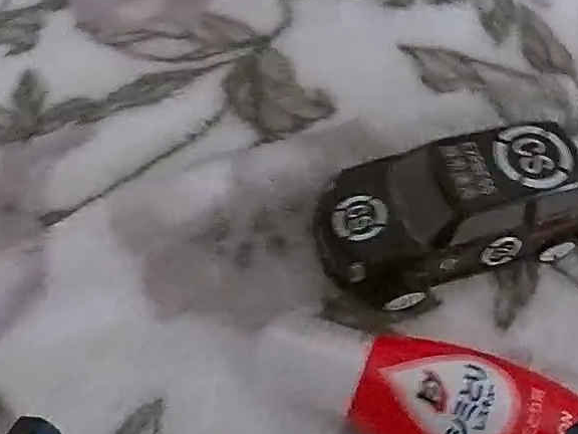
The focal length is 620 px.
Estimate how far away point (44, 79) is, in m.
0.175
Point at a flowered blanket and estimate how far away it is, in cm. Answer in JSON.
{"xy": [70, 185], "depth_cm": 16.0}
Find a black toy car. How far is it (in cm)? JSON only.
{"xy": [457, 212], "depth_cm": 13.3}
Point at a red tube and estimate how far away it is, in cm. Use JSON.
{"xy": [457, 413], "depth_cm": 12.1}
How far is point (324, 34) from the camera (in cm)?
18.1
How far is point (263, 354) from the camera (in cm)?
14.4
